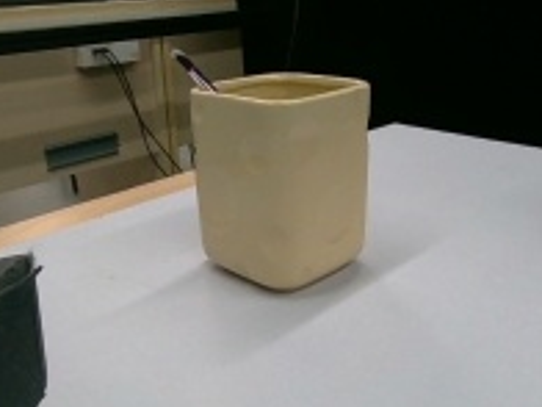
Need depth of the spot at pixel 441,325 from the camera. Report lengths in inches. Round it.
Answer:
roughly 12 inches
I need to know which is nearer the camera, the spot at pixel 81,225 or the spot at pixel 518,278.
Answer:
the spot at pixel 518,278
Of the spot at pixel 109,261 and the spot at pixel 111,311, which sits deeper in the scene?
Answer:
the spot at pixel 109,261
Please verify whether the lens is less than 20 inches from the spot at pixel 103,328. Write 1 for yes and 0 for no.
Answer:
1
